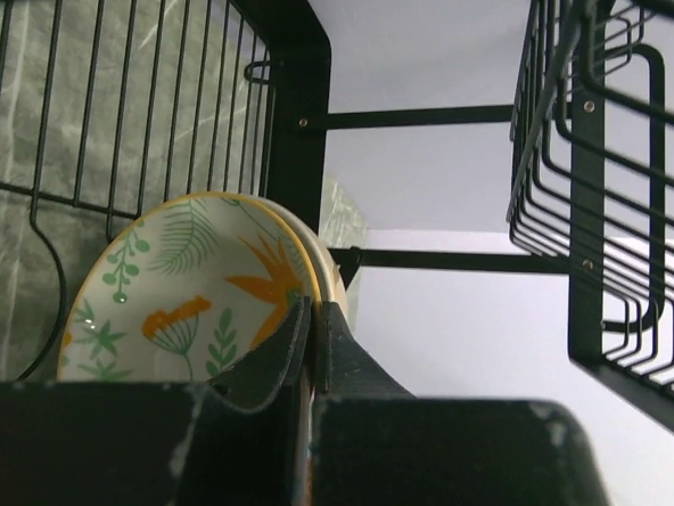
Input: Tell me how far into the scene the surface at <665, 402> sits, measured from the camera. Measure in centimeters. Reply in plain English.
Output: The depth is 14.4 centimetres.
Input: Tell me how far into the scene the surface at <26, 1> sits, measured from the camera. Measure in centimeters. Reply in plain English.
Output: The depth is 18.1 centimetres.
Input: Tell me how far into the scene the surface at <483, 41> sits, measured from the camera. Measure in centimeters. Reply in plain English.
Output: The depth is 30.2 centimetres.
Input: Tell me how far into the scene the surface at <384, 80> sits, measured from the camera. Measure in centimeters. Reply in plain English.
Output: The depth is 35.7 centimetres.
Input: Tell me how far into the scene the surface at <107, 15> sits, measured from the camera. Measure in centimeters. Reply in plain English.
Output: The depth is 21.9 centimetres.
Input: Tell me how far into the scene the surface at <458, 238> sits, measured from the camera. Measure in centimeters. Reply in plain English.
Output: The depth is 70.1 centimetres.
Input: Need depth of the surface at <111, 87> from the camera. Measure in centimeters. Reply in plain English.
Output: I'd say 22.3 centimetres.
